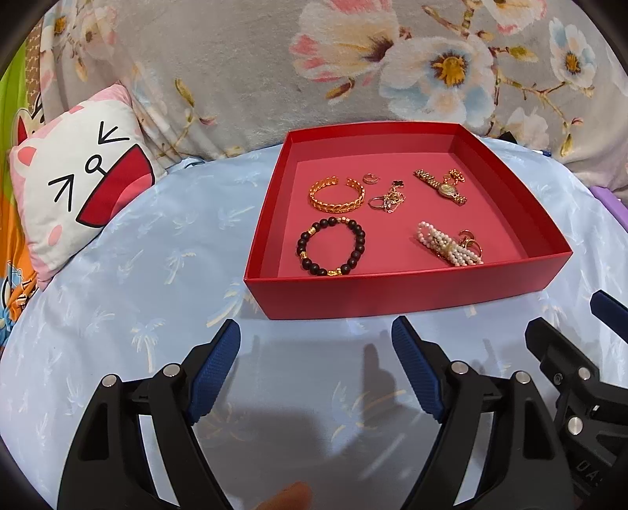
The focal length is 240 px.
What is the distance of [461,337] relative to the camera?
132mm

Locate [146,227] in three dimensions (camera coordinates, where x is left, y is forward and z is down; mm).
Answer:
(250, 296, -40)

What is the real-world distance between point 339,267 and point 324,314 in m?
0.047

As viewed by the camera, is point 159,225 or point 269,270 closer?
point 269,270

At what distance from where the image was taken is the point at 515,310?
0.135m

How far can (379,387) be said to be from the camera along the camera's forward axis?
121 millimetres

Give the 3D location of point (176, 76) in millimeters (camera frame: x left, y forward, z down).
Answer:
(260, 307, -338)

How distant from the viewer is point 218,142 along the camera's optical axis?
0.432 metres

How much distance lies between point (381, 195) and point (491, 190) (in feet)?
0.446

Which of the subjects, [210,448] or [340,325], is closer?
[210,448]

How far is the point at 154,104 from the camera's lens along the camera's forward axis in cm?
35.7

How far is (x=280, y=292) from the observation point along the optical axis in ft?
0.448

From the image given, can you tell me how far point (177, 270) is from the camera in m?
0.219

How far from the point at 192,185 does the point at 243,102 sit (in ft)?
0.600

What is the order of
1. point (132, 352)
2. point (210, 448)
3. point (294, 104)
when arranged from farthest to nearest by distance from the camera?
point (294, 104) > point (132, 352) > point (210, 448)

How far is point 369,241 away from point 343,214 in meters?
0.044

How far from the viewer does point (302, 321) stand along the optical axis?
162mm
